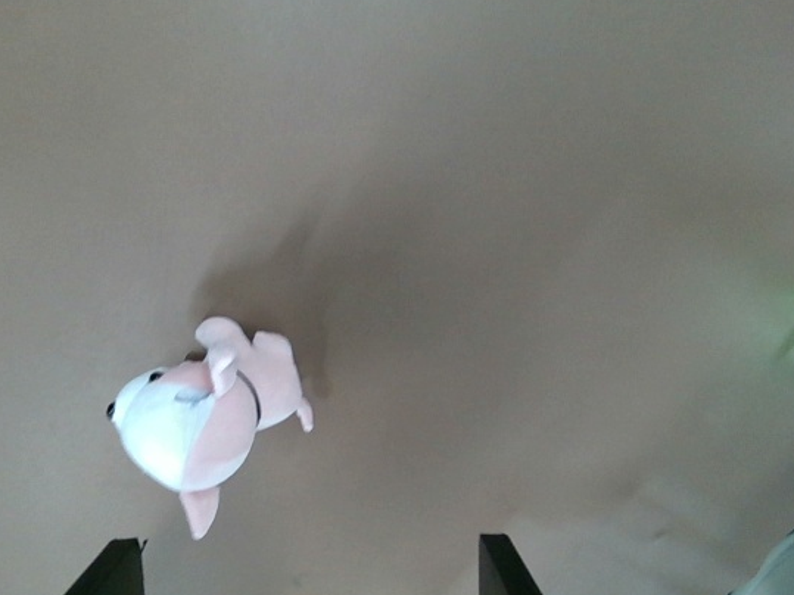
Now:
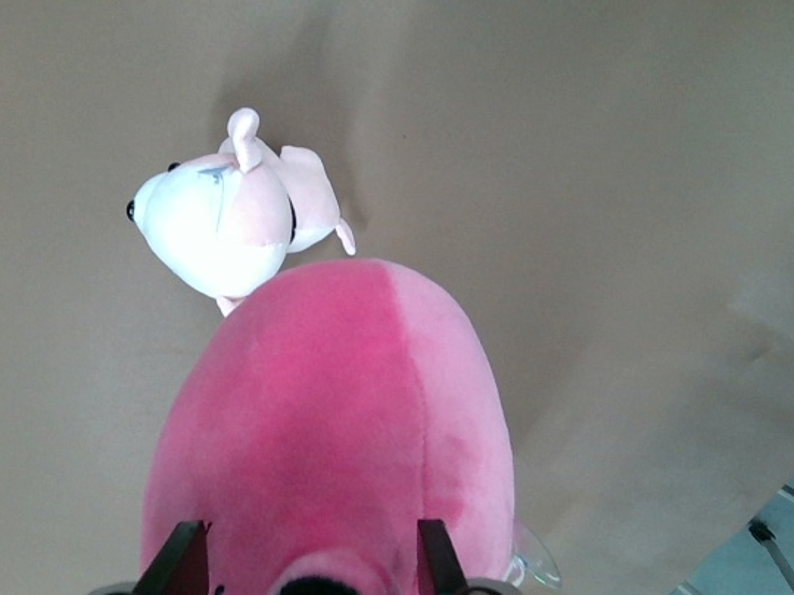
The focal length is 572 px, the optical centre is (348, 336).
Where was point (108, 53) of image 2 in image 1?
[104, 232]
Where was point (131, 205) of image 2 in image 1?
[112, 407]
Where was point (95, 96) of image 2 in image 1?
[87, 265]
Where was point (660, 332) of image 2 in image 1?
[579, 507]
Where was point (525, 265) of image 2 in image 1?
[464, 443]
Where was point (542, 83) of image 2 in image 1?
[495, 301]
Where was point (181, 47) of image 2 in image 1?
[174, 236]
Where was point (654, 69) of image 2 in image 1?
[591, 302]
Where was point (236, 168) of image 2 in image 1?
[210, 393]
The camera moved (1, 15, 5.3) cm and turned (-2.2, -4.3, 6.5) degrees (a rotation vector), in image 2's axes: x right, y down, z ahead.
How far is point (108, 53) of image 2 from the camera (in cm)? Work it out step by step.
Match in image 1: (104, 232)
Lens distortion: small
With the camera's turn undone = (104, 232) rotated by (2.2, 4.3, -6.5) degrees = (141, 238)
Parallax in y = 238 - 53 = 185 px
Pixels from centre = 238 - 336 = -98 px
Depth = (focal length * move down - pixels from centre * move ahead) / parallax = (572 * 15 - (-98) * 5.3) / 185 = (8580 - (-519.4)) / 185 = 9099.4 / 185 = 49.2 cm
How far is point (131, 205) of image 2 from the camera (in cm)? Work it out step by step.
Match in image 1: (112, 407)
Lens distortion: small
With the camera's turn undone = (112, 407) rotated by (2.2, 4.3, -6.5) degrees = (170, 406)
Parallax in y = 406 - 205 = 201 px
Pixels from centre = 406 - 336 = 70 px
Depth = (focal length * move down - pixels from centre * move ahead) / parallax = (572 * 15 - 70 * 5.3) / 201 = (8580 - 371) / 201 = 8209 / 201 = 40.8 cm
